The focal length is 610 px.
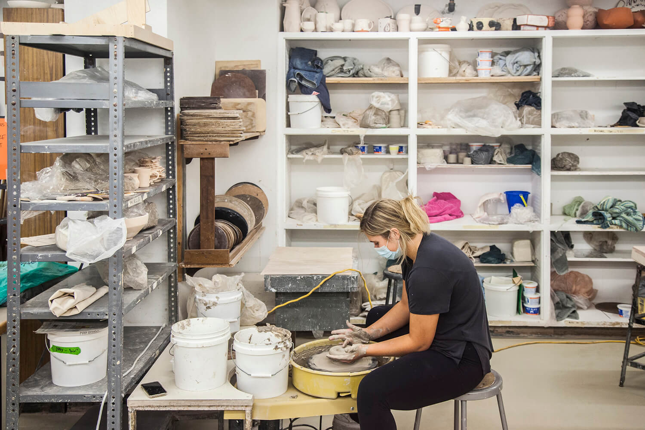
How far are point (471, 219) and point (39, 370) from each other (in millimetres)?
3385

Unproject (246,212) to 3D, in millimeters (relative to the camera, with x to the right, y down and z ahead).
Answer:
(-528, -16, 4203)

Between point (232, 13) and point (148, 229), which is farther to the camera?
point (232, 13)

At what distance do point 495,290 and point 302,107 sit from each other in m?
2.10

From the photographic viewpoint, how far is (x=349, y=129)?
187 inches

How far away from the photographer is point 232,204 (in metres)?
4.11

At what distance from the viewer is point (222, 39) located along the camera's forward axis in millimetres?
4828

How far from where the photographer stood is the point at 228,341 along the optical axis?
3.27 meters

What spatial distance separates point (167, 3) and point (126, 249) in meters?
1.45

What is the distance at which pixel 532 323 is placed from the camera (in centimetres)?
476

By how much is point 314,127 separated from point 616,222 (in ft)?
7.96

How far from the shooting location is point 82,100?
2.43 meters

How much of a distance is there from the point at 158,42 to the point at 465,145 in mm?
2888

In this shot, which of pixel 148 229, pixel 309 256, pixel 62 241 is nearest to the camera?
pixel 62 241

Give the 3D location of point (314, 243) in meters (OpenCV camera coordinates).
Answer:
(-0.07, 0.25, 5.31)

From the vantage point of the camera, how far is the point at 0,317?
9.15 ft

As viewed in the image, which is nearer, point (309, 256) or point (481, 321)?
point (481, 321)

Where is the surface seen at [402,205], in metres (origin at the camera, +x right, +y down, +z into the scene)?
(0.33, -0.04, 2.55)

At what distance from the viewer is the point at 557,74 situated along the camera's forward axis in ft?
15.8

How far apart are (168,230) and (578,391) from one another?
8.82 feet

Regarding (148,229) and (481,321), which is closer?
(481,321)

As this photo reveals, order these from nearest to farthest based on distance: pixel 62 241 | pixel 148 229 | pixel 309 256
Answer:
pixel 62 241
pixel 148 229
pixel 309 256

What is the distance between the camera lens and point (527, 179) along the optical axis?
5.18 meters
